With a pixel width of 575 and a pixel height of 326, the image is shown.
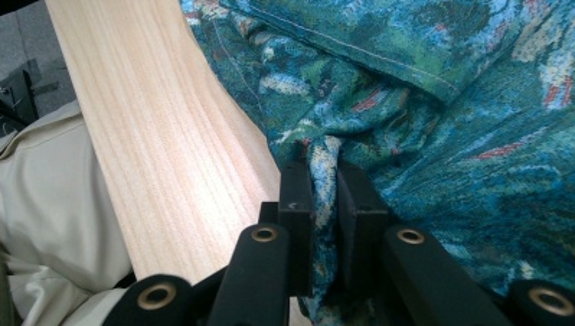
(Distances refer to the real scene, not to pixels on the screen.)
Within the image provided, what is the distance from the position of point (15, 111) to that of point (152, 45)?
1.299m

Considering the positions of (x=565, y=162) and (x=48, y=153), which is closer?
(x=565, y=162)

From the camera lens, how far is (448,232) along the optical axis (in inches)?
3.36

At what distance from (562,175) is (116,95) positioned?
0.179 metres

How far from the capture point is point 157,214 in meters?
0.127

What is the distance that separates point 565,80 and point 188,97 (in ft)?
0.463

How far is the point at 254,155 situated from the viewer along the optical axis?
129mm

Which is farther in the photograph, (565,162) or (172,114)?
(172,114)

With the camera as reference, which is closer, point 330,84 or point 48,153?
point 330,84

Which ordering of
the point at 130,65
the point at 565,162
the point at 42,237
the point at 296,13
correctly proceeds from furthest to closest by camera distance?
the point at 42,237 > the point at 130,65 > the point at 296,13 > the point at 565,162

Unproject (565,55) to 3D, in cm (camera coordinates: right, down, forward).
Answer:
(8.4, -3.3, 9.4)

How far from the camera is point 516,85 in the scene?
95 mm

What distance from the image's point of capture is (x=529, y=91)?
0.094 m

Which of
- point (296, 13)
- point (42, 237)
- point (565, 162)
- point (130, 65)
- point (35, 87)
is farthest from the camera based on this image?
point (35, 87)

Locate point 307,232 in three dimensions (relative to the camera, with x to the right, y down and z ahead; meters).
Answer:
(0.005, 0.016, 0.073)

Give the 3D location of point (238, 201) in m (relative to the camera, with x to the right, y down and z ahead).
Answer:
(-0.019, 0.015, 0.123)

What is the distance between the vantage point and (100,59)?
0.560 ft

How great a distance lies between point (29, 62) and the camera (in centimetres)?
123.3

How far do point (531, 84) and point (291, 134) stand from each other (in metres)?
0.074

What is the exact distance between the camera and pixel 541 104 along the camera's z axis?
92 millimetres

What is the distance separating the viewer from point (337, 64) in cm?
10.5

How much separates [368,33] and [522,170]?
59 millimetres

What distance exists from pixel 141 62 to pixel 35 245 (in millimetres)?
263
